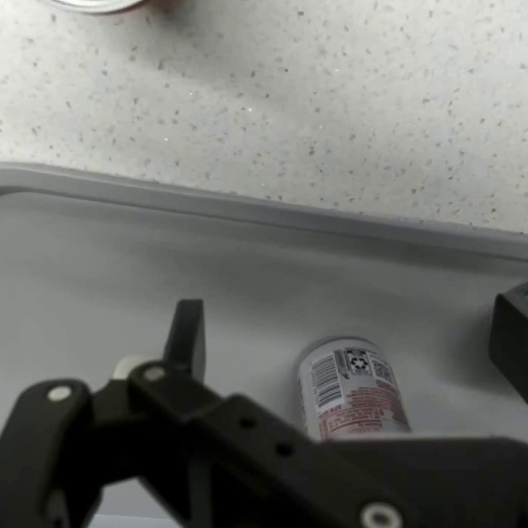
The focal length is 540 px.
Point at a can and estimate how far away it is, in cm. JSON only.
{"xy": [351, 398], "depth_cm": 27.6}
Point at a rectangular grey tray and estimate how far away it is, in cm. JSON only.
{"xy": [61, 254], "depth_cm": 28.5}
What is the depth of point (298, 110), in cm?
25.0
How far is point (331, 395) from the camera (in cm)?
28.3
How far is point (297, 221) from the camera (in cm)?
26.8
